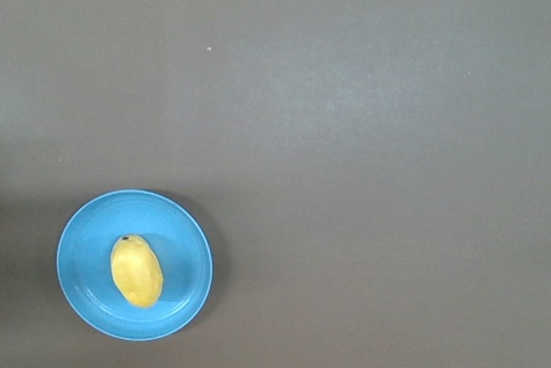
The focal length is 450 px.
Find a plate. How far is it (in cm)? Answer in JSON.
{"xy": [115, 215], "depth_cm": 56.4}
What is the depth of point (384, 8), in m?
0.520
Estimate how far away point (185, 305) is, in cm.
57.6
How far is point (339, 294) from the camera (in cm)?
58.4
